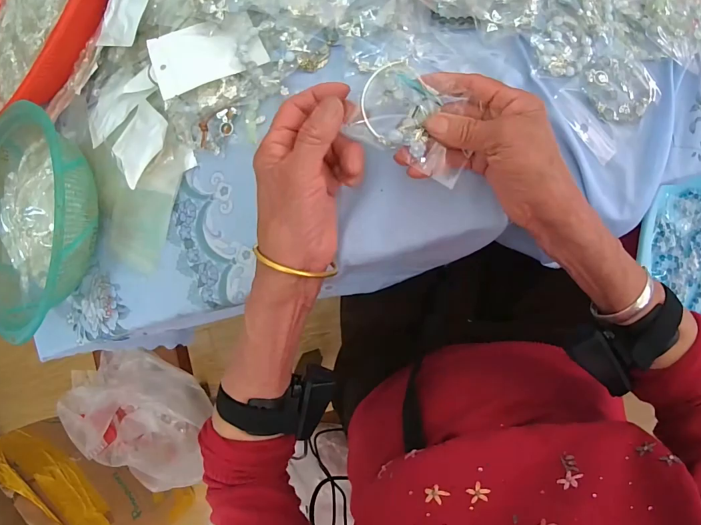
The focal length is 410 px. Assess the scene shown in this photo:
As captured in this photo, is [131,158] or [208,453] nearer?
[208,453]

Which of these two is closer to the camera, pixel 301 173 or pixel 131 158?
pixel 301 173

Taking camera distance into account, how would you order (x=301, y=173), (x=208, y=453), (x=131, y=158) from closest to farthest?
(x=301, y=173) < (x=208, y=453) < (x=131, y=158)

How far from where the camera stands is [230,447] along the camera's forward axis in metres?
0.294

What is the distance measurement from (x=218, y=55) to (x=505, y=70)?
0.240 metres

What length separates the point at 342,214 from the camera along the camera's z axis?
32.6 cm

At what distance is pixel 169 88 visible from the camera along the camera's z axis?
30.3 cm

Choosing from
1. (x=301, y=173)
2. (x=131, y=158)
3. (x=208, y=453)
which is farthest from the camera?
(x=131, y=158)

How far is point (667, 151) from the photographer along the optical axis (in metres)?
0.252

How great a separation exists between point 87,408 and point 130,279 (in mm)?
335

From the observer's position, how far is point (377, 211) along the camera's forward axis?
0.319 metres

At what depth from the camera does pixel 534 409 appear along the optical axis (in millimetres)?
320

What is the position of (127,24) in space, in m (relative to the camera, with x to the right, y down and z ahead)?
(-0.226, -0.237, 0.311)

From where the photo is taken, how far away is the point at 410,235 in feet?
1.031

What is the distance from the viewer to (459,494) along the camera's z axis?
0.229 m

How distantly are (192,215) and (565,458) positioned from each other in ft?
1.194

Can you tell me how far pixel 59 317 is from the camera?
409mm

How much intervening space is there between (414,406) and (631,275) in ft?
0.750

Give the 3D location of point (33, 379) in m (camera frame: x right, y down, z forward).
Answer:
(-1.501, 0.511, 1.431)

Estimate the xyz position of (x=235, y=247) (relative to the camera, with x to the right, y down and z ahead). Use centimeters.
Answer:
(-10.1, -1.4, 34.8)

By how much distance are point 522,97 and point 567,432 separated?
238 mm

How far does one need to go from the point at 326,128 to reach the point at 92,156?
0.964 ft
